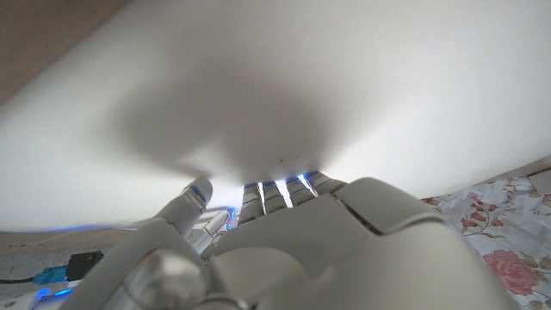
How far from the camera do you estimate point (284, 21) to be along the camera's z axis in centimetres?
4.9

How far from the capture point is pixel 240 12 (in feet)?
0.151

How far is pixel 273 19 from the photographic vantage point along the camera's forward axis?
0.048m

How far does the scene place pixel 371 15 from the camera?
0.168 ft

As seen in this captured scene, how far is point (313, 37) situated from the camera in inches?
2.07

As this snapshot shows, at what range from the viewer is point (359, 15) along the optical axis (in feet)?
0.166
